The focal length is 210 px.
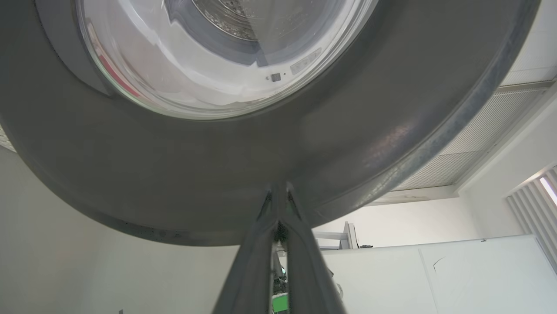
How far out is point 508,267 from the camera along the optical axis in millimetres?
1138

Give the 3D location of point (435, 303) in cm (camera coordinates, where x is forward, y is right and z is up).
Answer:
(111.1, 86.3, -75.4)

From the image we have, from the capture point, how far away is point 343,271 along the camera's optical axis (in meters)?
1.26

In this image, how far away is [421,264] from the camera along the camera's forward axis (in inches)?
47.97

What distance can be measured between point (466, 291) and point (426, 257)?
255 millimetres

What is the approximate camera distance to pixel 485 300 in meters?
1.08

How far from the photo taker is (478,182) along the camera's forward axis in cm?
222.9

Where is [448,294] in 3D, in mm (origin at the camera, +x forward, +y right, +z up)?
(1123, 945, -713)

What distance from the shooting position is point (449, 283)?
1.15 meters

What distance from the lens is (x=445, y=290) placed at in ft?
3.72

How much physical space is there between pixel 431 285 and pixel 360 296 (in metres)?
0.40

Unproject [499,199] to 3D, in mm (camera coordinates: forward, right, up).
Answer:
(1996, 2201, -329)

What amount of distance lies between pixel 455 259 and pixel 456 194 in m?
1.60

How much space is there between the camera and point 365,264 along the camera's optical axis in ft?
4.13

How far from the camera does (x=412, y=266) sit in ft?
4.00
